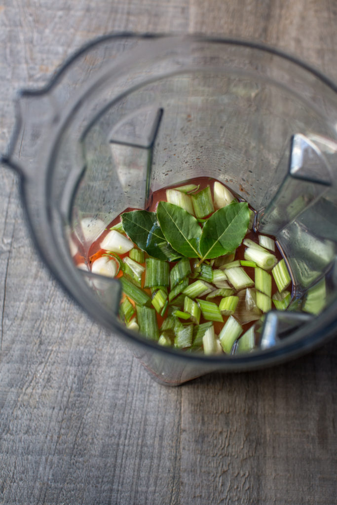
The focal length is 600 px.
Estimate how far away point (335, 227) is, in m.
0.344
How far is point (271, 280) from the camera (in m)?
0.367
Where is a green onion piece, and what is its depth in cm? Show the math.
Location: (230, 334)
Endpoints: (225, 352), (234, 317)
Span in pixels = √((234 − 225)² + (352 − 317)²) = 36 px
True span ≈ 2.1 cm
Depth = focal length × true span / span in pixels = 600 × 2.1 / 36 = 35.0 cm
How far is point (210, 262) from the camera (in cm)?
36.6
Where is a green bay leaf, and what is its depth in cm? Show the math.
Location: (225, 230)
Endpoints: (202, 258), (246, 203)
Span in pixels = √((246 − 202)² + (258 − 203)²) = 70 px
True span ≈ 4.1 cm
Depth = focal length × true span / span in pixels = 600 × 4.1 / 70 = 35.1 cm
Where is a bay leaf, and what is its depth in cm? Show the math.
Location: (148, 234)
Endpoints: (126, 212), (173, 260)
Span in pixels = √((173 − 126)² + (260 − 212)²) = 67 px
True span ≈ 4.1 cm
Depth = focal length × true span / span in pixels = 600 × 4.1 / 67 = 36.7 cm
